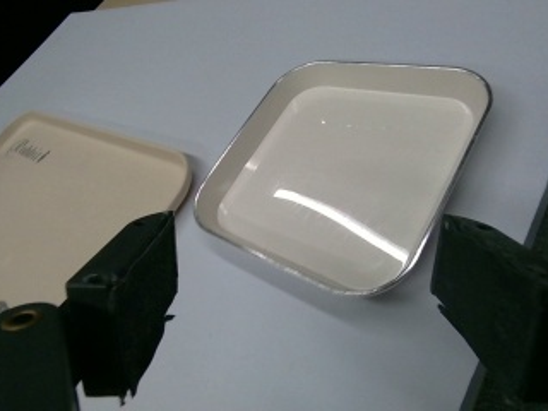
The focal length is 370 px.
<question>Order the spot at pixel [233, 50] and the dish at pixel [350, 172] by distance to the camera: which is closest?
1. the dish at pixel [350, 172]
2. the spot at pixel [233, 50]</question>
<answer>1. the dish at pixel [350, 172]</answer>
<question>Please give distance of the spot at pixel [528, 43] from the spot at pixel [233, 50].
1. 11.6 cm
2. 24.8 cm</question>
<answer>2. 24.8 cm</answer>
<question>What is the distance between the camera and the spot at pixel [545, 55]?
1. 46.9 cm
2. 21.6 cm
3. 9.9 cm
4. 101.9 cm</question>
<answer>2. 21.6 cm</answer>
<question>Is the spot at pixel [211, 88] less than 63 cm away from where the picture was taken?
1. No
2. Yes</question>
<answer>2. Yes</answer>
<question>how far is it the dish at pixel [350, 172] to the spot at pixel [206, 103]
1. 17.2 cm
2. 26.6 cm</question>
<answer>1. 17.2 cm</answer>
